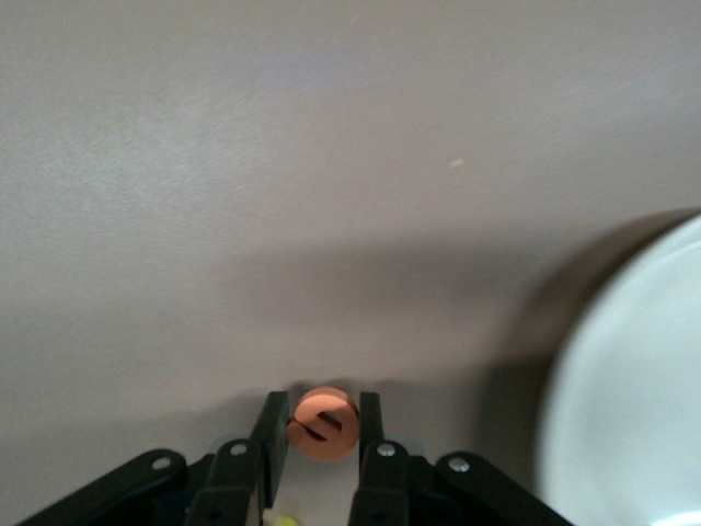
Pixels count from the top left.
Query: 10 cm — is the spot at pixel (641,316) closer than that to the camera? Return a boolean.
Result: False
Query: what is distance of the spot at pixel (402,151) to the camera
Measure in cm. Number only.
Result: 16.6
Query: What depth does the camera see the spot at pixel (248,95) at? Measure in cm. Number only.
Result: 16.1
